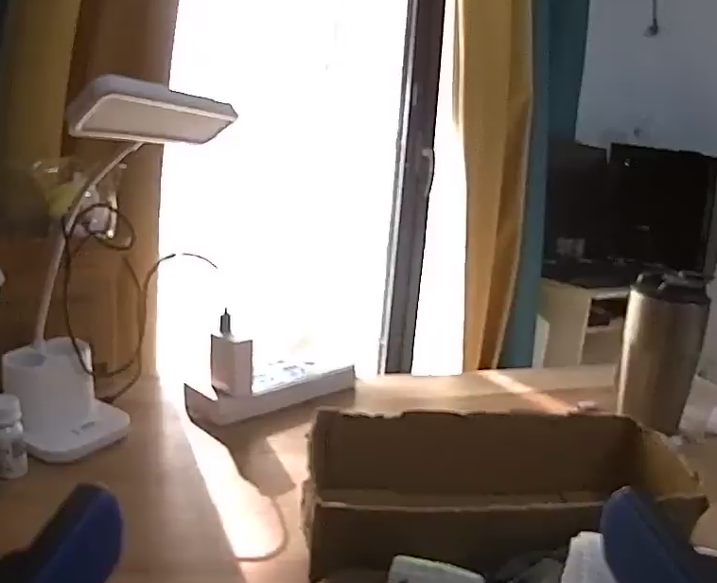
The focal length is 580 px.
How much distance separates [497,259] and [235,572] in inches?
40.29

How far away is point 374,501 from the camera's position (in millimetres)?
407

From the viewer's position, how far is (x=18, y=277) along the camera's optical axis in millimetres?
472

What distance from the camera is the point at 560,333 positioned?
1443 millimetres

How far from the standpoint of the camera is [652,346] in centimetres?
51.0

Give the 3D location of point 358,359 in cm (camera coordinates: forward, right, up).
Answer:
(158.7, 0.1, -18.5)

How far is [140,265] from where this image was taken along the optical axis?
66.8 centimetres

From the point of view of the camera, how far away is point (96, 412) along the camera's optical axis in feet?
1.60

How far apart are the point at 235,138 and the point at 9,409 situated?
3.548 ft

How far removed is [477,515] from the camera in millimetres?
295

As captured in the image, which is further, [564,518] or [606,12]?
[606,12]

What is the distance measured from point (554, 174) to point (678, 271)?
55.6 centimetres

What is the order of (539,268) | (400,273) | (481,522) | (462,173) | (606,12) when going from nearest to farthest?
(481,522)
(462,173)
(539,268)
(400,273)
(606,12)

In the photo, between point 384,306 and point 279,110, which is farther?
point 384,306

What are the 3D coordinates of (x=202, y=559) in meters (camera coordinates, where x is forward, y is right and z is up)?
(0.331, -0.099, -0.169)

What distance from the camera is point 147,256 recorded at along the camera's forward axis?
2.198 feet

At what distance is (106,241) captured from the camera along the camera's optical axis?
0.53m

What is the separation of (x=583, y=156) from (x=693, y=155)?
1.351 feet

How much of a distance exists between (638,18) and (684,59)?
0.26 meters

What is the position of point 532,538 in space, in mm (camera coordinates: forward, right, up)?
(303, 101, -142)

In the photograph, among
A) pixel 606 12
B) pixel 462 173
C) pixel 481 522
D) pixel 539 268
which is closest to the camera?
pixel 481 522

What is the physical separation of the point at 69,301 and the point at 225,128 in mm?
247

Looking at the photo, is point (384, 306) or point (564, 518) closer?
point (564, 518)
